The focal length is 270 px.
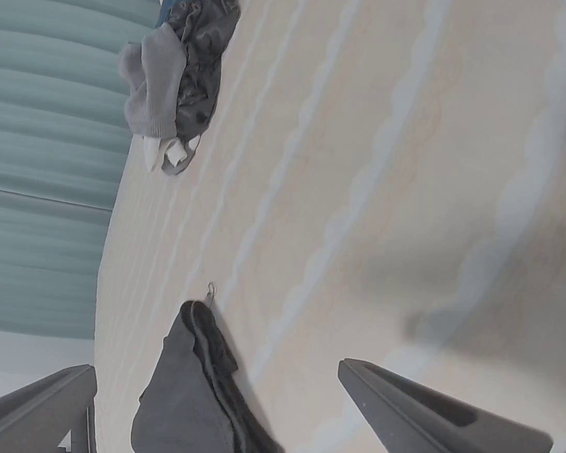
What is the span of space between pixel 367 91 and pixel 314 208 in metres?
0.082

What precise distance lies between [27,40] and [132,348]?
5.290 feet

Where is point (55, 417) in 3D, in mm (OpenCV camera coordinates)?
(-59, 54, 46)

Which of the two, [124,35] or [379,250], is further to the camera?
[124,35]

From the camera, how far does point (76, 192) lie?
1401 millimetres

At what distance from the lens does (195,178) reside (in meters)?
0.356

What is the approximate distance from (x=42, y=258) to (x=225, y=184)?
7.001ft

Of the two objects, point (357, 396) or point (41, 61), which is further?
point (41, 61)

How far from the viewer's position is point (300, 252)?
185 millimetres

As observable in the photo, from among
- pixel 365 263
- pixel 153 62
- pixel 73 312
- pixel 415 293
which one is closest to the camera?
pixel 415 293

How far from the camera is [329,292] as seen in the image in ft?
0.524

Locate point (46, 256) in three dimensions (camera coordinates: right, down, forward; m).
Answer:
(-1.755, 0.223, 1.504)

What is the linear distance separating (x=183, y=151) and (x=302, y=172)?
242 mm

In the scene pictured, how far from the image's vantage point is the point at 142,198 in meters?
0.634

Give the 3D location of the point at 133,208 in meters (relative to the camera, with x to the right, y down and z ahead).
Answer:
(-0.444, -0.059, 0.721)

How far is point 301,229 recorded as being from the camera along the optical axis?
0.188m

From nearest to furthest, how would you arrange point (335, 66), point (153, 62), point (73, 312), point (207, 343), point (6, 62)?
1. point (335, 66)
2. point (207, 343)
3. point (153, 62)
4. point (6, 62)
5. point (73, 312)

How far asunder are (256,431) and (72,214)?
1.923 metres

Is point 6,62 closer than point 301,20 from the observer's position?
No

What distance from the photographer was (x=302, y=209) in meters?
0.192

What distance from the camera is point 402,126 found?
142mm

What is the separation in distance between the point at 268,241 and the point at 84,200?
180.9cm

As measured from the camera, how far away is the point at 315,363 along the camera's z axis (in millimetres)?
155
